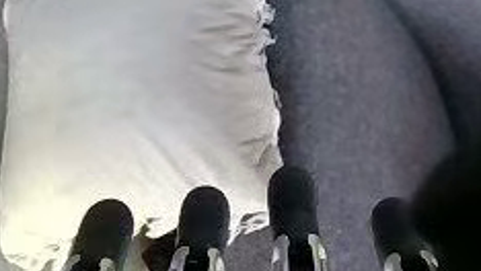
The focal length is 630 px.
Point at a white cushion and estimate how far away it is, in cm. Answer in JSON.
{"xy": [142, 101], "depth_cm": 77.2}
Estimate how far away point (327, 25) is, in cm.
93.1
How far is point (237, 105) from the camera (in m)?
0.768
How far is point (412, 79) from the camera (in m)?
1.146
